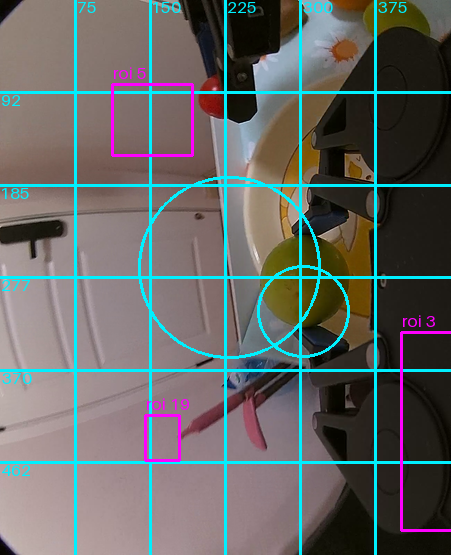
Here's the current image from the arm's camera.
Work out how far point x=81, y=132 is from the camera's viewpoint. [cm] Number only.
58.9
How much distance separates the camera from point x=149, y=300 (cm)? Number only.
106.9
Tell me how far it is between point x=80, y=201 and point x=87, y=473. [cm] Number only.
97.0
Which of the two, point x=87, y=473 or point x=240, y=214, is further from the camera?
point x=87, y=473
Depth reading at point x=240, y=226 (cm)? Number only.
23.2
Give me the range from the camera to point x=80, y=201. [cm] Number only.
84.9
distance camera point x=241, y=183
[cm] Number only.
23.9
